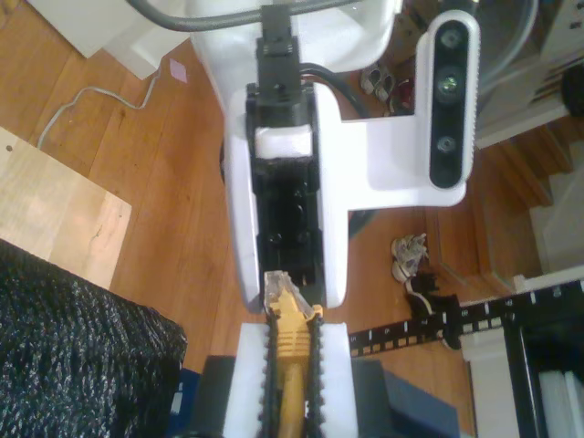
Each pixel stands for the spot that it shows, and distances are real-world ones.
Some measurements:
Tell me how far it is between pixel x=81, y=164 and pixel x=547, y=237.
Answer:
about 3.512 m
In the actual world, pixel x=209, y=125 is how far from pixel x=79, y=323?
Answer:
about 1.779 m
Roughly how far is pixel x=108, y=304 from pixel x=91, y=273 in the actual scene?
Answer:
about 0.153 m
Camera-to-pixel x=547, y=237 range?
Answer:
about 4.162 m
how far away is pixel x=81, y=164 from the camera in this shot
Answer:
about 1.732 m
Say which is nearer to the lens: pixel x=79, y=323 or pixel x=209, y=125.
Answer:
pixel x=79, y=323
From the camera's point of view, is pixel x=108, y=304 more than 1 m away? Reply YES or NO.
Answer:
NO
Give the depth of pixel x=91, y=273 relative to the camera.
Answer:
about 0.751 m
